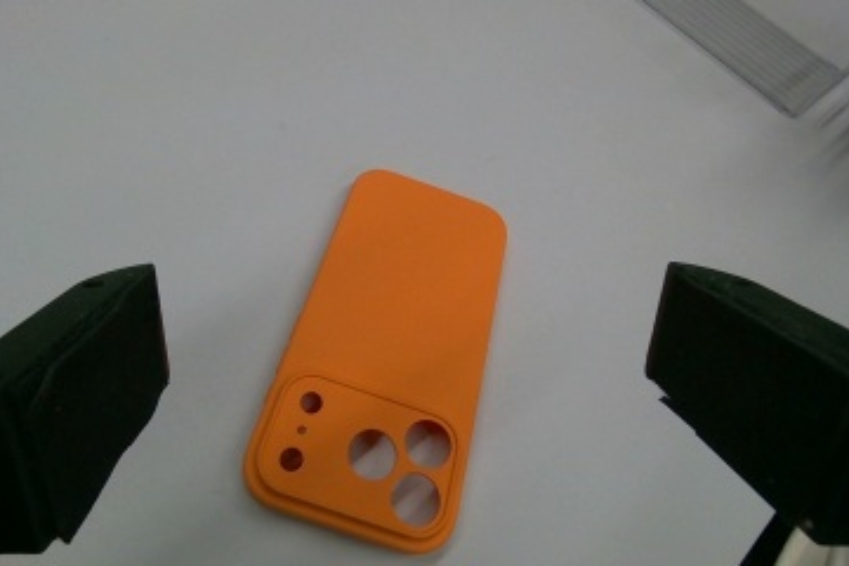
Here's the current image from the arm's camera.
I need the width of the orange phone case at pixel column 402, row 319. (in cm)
7.4 centimetres
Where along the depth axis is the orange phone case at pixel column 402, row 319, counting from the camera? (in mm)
202 millimetres
